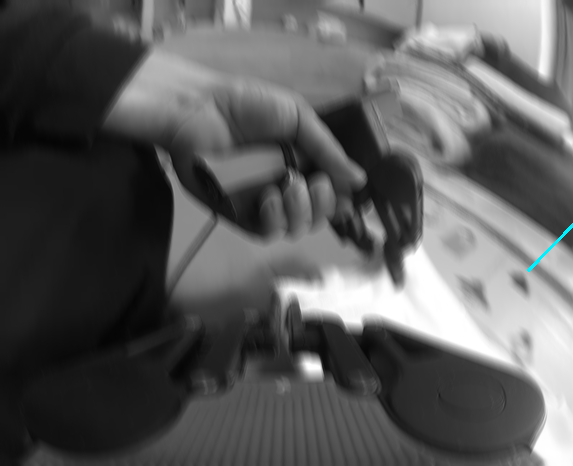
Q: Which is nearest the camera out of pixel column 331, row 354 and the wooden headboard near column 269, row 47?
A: pixel column 331, row 354
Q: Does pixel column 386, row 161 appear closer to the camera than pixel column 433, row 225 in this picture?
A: yep
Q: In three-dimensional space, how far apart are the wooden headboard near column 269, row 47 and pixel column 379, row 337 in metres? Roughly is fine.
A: 1.09
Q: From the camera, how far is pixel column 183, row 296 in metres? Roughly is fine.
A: 0.34
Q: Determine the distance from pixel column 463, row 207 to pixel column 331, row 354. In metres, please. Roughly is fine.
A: 0.72
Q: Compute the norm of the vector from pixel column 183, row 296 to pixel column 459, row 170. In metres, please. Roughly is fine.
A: 1.00
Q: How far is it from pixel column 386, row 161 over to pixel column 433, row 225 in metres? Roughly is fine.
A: 0.42
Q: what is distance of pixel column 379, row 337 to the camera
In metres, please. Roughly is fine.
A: 0.08
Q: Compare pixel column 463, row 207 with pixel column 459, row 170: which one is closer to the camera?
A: pixel column 463, row 207
